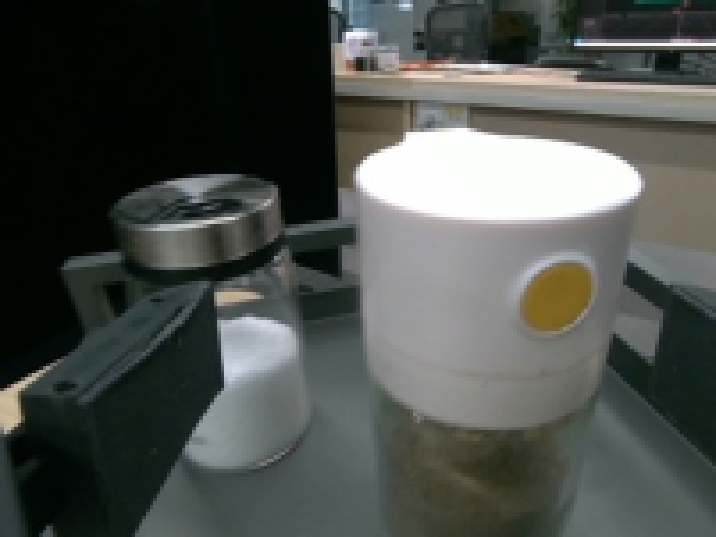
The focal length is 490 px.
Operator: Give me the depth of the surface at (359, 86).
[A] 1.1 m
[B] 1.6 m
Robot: B
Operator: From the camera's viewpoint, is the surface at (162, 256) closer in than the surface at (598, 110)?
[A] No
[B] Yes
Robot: B
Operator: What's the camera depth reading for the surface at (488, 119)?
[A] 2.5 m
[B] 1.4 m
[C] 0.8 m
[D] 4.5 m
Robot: B
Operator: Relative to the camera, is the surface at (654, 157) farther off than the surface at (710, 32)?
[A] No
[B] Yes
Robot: A
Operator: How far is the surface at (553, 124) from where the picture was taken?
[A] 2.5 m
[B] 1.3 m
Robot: B
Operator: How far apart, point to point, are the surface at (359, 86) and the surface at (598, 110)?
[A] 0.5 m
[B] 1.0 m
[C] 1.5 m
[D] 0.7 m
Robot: D
